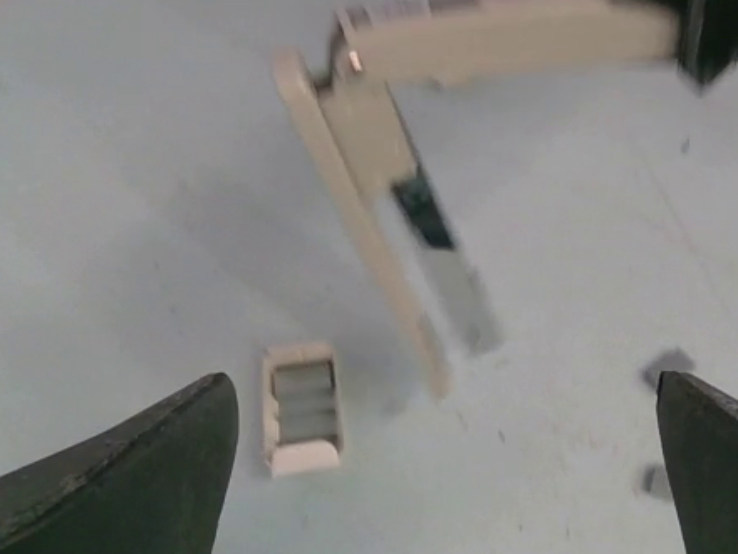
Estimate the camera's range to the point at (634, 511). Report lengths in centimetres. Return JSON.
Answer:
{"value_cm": 29.2}
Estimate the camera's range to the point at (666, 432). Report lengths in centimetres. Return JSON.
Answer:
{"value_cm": 13.7}
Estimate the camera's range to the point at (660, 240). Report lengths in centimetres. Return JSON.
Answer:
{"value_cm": 37.5}
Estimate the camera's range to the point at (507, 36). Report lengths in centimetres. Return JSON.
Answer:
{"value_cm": 21.4}
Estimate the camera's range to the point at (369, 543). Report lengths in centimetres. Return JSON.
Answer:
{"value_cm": 29.9}
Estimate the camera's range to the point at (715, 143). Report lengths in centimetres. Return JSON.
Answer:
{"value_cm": 41.3}
